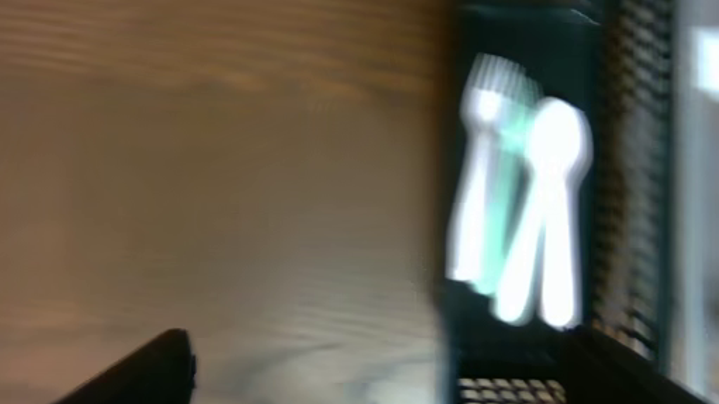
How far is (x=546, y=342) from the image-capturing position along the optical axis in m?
0.33

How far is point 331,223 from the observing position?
33.7cm

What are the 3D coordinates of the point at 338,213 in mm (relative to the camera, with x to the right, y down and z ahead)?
(-15, 8, 336)

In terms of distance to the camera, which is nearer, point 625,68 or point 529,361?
point 625,68

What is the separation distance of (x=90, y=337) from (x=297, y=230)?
17.0 centimetres

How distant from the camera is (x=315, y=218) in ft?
1.11

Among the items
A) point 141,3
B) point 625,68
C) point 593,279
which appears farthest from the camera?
point 141,3

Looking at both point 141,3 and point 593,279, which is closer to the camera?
point 593,279

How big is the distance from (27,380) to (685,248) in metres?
0.45

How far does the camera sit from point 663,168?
0.26 meters

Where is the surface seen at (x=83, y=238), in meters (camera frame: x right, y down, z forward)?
(-0.201, 0.026, 0.347)

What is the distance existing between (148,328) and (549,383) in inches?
11.56

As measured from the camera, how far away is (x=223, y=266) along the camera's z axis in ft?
1.12

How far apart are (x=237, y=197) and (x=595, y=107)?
27.0 cm

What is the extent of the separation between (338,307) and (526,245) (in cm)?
14.4

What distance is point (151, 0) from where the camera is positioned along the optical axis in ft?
1.12

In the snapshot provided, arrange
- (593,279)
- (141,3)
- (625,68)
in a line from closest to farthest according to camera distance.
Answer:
1. (625,68)
2. (593,279)
3. (141,3)

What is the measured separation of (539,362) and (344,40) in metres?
0.28

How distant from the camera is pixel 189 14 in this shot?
0.34m

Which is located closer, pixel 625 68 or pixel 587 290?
pixel 625 68

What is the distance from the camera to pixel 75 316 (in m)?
0.35

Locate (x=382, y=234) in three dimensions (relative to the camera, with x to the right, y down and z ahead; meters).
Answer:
(0.017, 0.023, 0.335)

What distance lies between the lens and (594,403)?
80 mm
